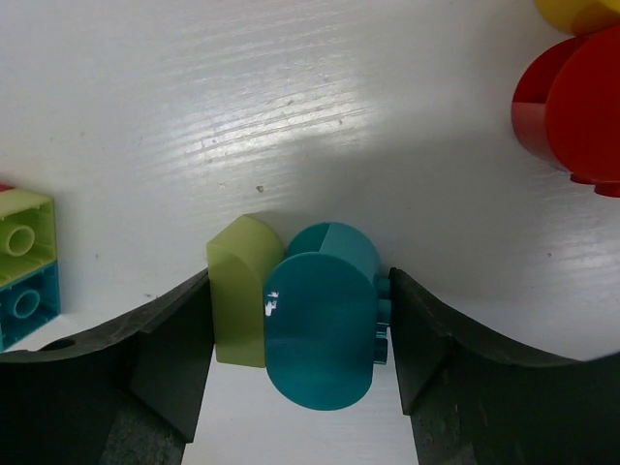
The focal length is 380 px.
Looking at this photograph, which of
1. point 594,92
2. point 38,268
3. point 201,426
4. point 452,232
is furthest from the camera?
point 201,426

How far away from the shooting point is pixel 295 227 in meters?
0.151

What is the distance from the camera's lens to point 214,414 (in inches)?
7.59

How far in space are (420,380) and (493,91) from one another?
93 mm

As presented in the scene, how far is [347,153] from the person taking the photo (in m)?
0.138

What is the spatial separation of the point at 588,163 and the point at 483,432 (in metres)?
0.075

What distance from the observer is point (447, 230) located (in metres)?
0.141

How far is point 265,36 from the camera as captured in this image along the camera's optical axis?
5.14 inches

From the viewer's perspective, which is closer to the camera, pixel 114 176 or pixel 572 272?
pixel 572 272

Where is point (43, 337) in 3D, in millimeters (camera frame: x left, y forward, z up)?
(145, 197, -57)

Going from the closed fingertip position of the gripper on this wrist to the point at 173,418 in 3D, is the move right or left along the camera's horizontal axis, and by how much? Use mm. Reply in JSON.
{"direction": "left", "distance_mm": 32}

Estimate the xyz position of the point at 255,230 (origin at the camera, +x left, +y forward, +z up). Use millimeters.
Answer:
(24, 145, 0)

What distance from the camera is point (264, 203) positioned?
151 mm

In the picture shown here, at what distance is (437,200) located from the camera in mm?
138

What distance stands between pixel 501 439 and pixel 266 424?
0.154 meters

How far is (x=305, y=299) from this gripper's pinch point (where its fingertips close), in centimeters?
2.8

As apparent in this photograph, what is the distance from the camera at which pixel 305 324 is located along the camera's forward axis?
0.406 feet

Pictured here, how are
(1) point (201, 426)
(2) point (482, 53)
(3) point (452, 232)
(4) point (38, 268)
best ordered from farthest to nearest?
(1) point (201, 426), (4) point (38, 268), (3) point (452, 232), (2) point (482, 53)

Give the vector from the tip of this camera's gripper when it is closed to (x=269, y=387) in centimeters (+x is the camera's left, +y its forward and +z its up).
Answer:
(1.7, 3.1, -5.6)

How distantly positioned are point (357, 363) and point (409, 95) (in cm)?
9.1

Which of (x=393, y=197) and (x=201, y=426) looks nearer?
(x=393, y=197)

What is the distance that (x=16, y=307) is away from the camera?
0.165 m

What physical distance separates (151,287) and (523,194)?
15.9 cm

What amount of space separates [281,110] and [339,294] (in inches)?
2.72

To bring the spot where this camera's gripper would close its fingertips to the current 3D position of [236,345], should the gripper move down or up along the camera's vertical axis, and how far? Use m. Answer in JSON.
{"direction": "down", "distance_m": 0.022}

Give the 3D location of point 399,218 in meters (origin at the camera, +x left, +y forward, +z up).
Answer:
(-0.030, 0.143, 0.004)

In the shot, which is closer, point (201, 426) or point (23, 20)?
point (23, 20)
